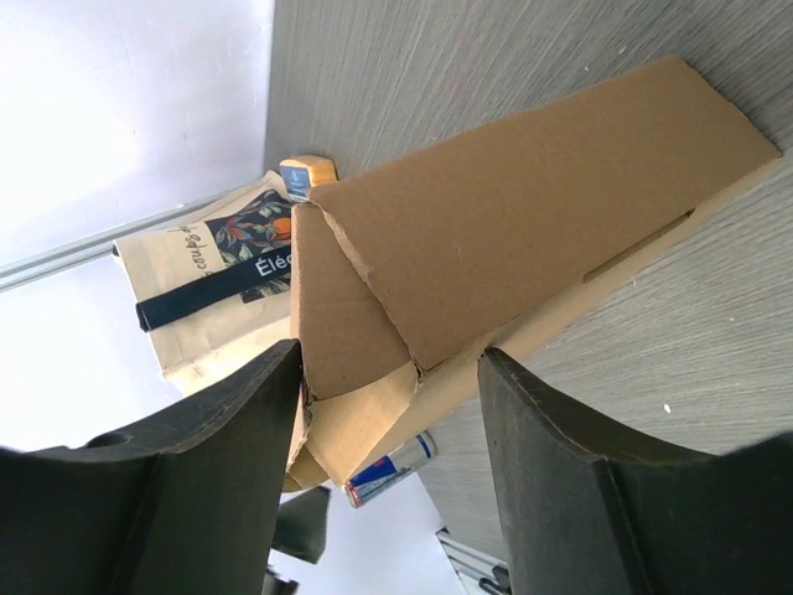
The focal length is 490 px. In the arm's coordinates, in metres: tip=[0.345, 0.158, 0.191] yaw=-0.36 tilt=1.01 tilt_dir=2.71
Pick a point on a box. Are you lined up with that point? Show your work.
Box: pixel (480, 241)
Going straight down, the gripper lands at: (725, 188)
Offset right in the image ≈ -0.004 m
Offset up in the image ≈ 0.028 m (measured in the arm's xy plane; from this camera angle, the point appears below the landing spot)
Image right, in the arm's axes = (cos(yaw), sin(yaw)) = (cos(-0.36), sin(-0.36)) = (0.936, -0.352)
Image up, in the arm's axes = (-sin(yaw), cos(yaw)) = (0.352, 0.936)
Move = offset right × image right + offset up × image up = -0.004 × (0.936, -0.352) + 0.028 × (0.352, 0.936) = (0.006, 0.028) m
New position = tip + move = (0.345, 0.158) + (0.006, 0.028) = (0.351, 0.186) m
Distance to move = √(0.006² + 0.028²) = 0.029 m
Lined up (within 0.02 m)? 0.029 ≥ 0.02, so no
